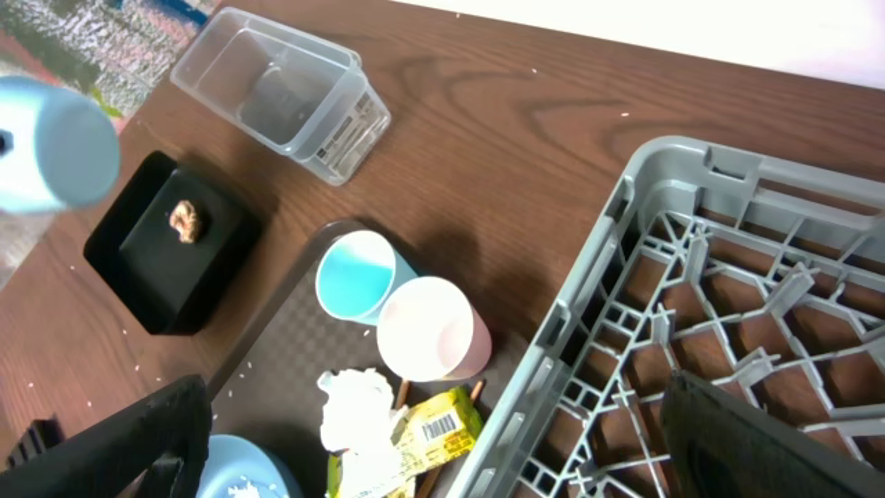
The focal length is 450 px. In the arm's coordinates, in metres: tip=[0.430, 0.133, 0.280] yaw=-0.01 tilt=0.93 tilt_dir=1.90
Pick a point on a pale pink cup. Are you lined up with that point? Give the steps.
Pale pink cup: pixel (434, 339)
Spot straight below the gripper: (592, 442)
Error right in the picture ≈ -0.109 m
Error up in the picture ≈ 0.077 m
Picture right, in the arm's axes = (cos(yaw), sin(yaw)) = (cos(-0.01), sin(-0.01)) = (1.000, -0.010)
Picture up, in the arm's axes = (-sin(yaw), cos(yaw)) = (0.010, 1.000)
Move = error right · picture right + error up · picture up = -0.109 · (1.000, -0.010) + 0.077 · (0.010, 1.000) = (-0.108, 0.078) m
New position = tip + move = (0.430, 0.133) + (-0.108, 0.078) = (0.322, 0.211) m
Distance to move = √((-0.108)² + 0.078²) = 0.133 m
Lined up (within 0.02 m)? 0.133 ≥ 0.02, so no
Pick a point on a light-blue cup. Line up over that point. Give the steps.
Light-blue cup: pixel (364, 271)
Spot straight below the gripper: (592, 442)
Error right in the picture ≈ -0.175 m
Error up in the picture ≈ 0.142 m
Picture right, in the arm's axes = (cos(yaw), sin(yaw)) = (cos(-0.01), sin(-0.01)) = (1.000, -0.010)
Picture up, in the arm's axes = (-sin(yaw), cos(yaw)) = (0.010, 1.000)
Move = error right · picture right + error up · picture up = -0.175 · (1.000, -0.010) + 0.142 · (0.010, 1.000) = (-0.174, 0.144) m
New position = tip + move = (0.430, 0.133) + (-0.174, 0.144) = (0.256, 0.277) m
Distance to move = √((-0.174)² + 0.144²) = 0.226 m
Lined up already (within 0.02 m)? 0.226 ≥ 0.02, so no
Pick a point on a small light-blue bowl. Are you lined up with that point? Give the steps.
Small light-blue bowl: pixel (241, 464)
Spot straight below the gripper: (592, 442)
Error right in the picture ≈ -0.330 m
Error up in the picture ≈ -0.019 m
Picture right, in the arm's axes = (cos(yaw), sin(yaw)) = (cos(-0.01), sin(-0.01)) = (1.000, -0.010)
Picture up, in the arm's axes = (-sin(yaw), cos(yaw)) = (0.010, 1.000)
Move = error right · picture right + error up · picture up = -0.330 · (1.000, -0.010) + (-0.019) · (0.010, 1.000) = (-0.330, -0.016) m
New position = tip + move = (0.430, 0.133) + (-0.330, -0.016) = (0.100, 0.117) m
Distance to move = √((-0.330)² + (-0.016)²) = 0.330 m
Lined up (within 0.02 m)? 0.330 ≥ 0.02, so no
